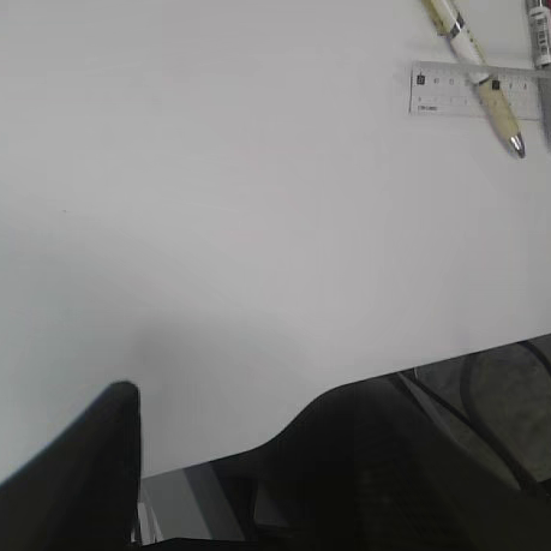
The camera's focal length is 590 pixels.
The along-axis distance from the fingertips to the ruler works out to 27.2cm.
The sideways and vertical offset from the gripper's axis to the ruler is 11.6cm right and 4.4cm up.
